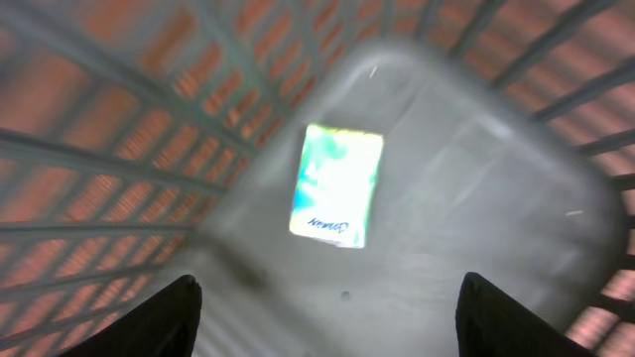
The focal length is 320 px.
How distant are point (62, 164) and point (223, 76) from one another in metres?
0.072

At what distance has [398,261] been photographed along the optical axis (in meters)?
0.233

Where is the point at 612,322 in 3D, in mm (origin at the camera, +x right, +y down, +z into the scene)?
(169, 82, 184)

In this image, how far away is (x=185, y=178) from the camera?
181 mm

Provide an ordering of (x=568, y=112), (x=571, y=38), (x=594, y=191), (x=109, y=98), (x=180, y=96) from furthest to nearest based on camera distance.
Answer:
1. (x=594, y=191)
2. (x=568, y=112)
3. (x=571, y=38)
4. (x=180, y=96)
5. (x=109, y=98)

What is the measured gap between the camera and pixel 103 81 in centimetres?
10.4

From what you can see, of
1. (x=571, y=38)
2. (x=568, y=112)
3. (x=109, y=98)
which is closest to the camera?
(x=109, y=98)

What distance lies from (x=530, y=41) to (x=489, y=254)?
0.139m

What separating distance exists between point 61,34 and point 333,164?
154 millimetres

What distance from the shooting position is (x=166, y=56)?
11.6cm

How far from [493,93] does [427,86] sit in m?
0.046

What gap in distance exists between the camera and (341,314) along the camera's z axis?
0.765 ft

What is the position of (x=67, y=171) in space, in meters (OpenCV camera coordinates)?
(-0.092, -0.003, 0.116)

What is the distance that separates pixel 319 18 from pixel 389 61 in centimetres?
8.7

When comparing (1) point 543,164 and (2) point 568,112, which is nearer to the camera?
(2) point 568,112

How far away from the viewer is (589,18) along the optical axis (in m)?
0.144

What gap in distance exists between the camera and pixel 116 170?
13.5cm

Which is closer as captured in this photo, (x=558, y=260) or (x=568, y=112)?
(x=568, y=112)

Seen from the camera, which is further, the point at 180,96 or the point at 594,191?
the point at 594,191

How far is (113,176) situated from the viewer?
136 mm

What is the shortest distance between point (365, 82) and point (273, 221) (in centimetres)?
12.6

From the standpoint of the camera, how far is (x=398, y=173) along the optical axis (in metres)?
0.238

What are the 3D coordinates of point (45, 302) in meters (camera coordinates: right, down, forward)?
(-0.137, 0.062, 0.159)
